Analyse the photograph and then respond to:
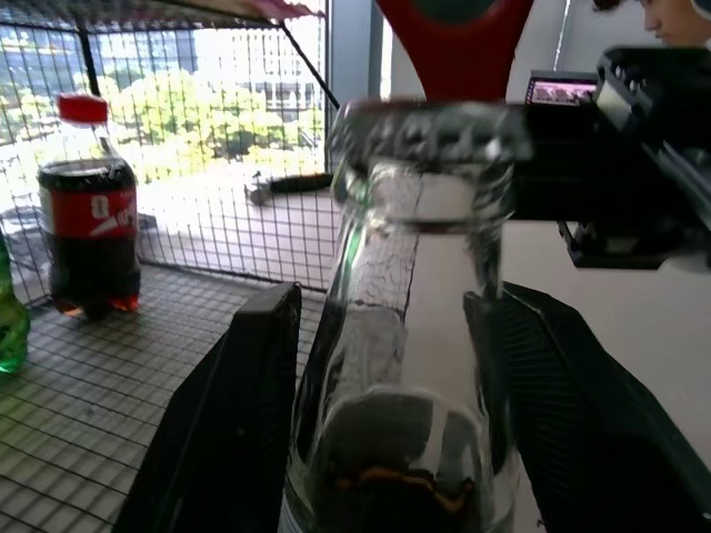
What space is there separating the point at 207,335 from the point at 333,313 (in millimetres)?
263

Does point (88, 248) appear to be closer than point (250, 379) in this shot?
No

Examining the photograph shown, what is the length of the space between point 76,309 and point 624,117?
36.3 cm

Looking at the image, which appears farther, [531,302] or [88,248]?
[88,248]

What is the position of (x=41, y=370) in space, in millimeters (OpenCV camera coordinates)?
(-200, 66, 278)

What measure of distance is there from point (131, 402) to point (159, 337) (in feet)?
0.230

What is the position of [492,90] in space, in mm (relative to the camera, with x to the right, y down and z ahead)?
(32, -41, 102)

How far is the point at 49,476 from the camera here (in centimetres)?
20.7

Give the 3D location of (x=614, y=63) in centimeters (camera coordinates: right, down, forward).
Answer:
(6.2, -4.9, 10.5)

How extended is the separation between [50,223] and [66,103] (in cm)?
8.4

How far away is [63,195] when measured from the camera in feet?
0.966

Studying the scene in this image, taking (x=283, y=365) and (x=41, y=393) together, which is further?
(x=41, y=393)

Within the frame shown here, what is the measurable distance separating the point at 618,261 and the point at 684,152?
1.68 inches

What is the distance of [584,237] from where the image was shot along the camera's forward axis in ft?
0.411

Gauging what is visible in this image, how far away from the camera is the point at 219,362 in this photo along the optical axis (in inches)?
2.76

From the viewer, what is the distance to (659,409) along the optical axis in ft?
0.199

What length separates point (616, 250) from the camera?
0.405 feet

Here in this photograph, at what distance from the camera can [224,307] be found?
14.18 inches

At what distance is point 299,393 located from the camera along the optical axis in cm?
8.5

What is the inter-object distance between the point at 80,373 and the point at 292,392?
0.841 ft

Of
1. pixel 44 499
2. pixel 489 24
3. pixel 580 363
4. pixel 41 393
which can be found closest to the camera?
pixel 580 363

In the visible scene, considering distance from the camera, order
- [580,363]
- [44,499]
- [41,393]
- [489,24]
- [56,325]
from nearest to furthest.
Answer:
[580,363], [489,24], [44,499], [41,393], [56,325]

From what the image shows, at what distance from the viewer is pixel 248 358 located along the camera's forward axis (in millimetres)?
71
